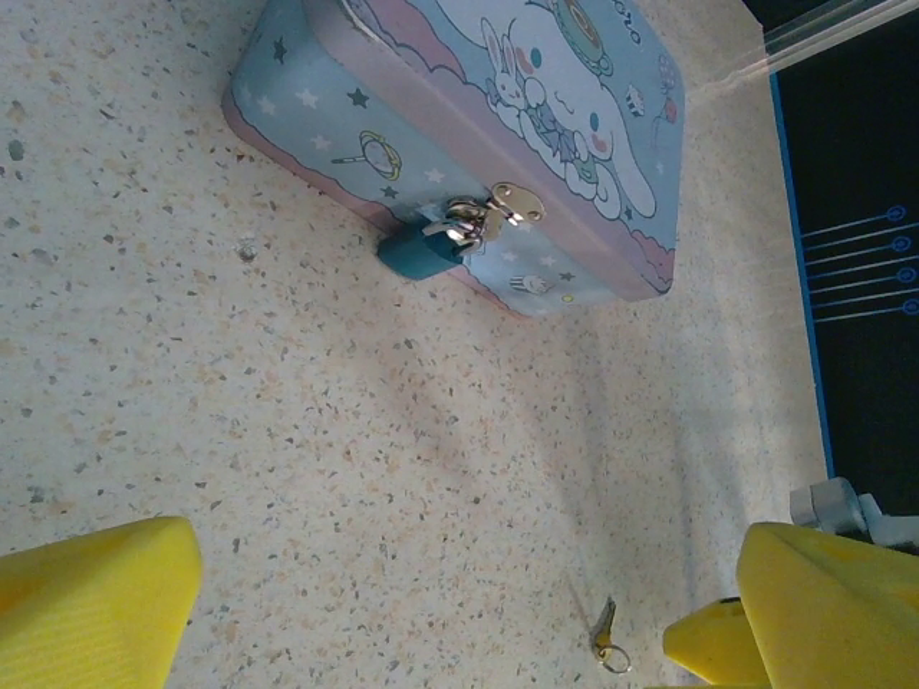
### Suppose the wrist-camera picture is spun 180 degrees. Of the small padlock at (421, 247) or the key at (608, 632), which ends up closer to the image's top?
the key

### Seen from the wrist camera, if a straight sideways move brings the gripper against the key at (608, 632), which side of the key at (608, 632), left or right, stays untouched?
right

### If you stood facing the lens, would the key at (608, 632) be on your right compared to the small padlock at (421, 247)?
no

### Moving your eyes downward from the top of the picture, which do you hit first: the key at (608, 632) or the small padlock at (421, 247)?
the small padlock

